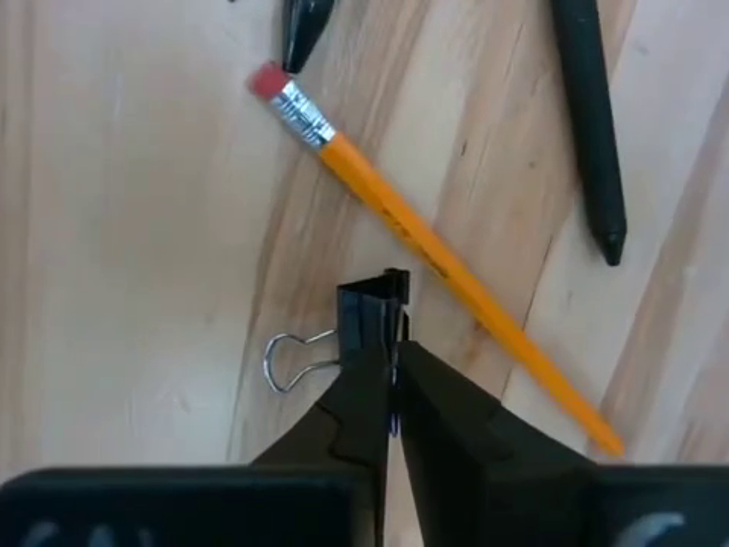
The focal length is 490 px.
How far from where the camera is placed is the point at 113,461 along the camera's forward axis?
117mm

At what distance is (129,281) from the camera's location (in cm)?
10.6

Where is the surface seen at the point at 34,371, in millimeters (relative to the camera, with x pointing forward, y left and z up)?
(104, 72, -21)

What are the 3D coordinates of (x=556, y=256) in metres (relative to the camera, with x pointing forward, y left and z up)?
(0.148, -0.057, 0.005)

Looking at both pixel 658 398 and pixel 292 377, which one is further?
pixel 658 398

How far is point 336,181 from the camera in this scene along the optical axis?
117 mm

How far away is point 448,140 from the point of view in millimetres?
125

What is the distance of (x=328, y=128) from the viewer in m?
0.110

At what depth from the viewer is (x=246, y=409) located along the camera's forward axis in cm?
12.6

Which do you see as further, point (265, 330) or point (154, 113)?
point (265, 330)

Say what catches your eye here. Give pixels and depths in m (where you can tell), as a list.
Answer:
- small black binder clip (374, 309): 0.120 m
- orange pencil (442, 268): 0.132 m
- black pen (590, 129): 0.134 m
- silver wire handle (292, 362)

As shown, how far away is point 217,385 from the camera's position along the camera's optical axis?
12.1 cm

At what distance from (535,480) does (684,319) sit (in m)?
0.168

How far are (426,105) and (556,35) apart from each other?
0.131 feet

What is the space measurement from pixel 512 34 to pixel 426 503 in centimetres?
10.9

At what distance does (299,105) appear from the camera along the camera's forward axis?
10.7 cm

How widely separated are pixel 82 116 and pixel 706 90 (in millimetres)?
170

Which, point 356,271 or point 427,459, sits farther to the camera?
point 356,271
